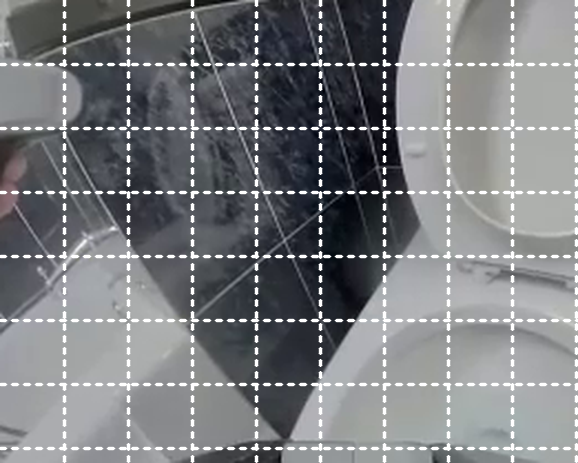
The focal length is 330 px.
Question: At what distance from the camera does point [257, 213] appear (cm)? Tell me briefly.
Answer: The estimated depth of point [257, 213] from the camera is 57.7 cm.

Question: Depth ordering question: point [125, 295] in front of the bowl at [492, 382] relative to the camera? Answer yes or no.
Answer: No

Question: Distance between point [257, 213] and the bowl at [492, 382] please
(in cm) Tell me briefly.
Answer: Point [257, 213] and the bowl at [492, 382] sit about 44.8 cm from each other.

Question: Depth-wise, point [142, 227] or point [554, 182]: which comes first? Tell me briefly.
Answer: Out of point [142, 227] and point [554, 182], closest to the camera is point [554, 182].

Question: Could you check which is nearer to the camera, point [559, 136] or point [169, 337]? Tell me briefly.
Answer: Of the two, point [559, 136] and point [169, 337], the one nearest the camera is point [559, 136].

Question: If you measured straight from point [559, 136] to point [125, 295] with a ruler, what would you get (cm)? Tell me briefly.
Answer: Measured in 3D, the distance from point [559, 136] to point [125, 295] is 93.3 cm.

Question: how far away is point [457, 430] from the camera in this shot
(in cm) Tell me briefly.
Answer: Relative to the camera, point [457, 430] sits at a depth of 36.7 cm.

